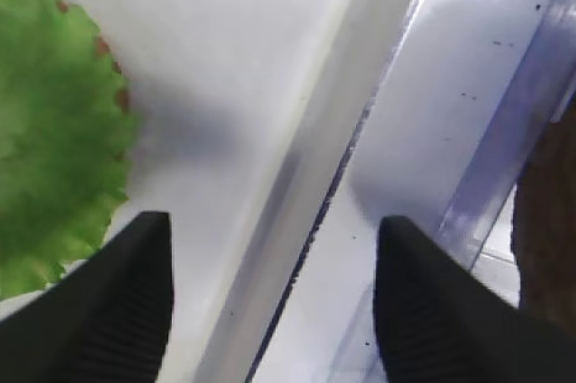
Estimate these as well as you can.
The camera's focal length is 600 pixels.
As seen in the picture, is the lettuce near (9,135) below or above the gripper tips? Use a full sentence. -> The lettuce near (9,135) appears above the gripper tips in the picture.
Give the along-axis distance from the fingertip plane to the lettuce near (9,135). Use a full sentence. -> The fingertips would draw level with the lettuce near (9,135) after a forward move of 0.070 meters.
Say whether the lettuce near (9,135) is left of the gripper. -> yes
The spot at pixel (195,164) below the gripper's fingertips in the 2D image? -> No.
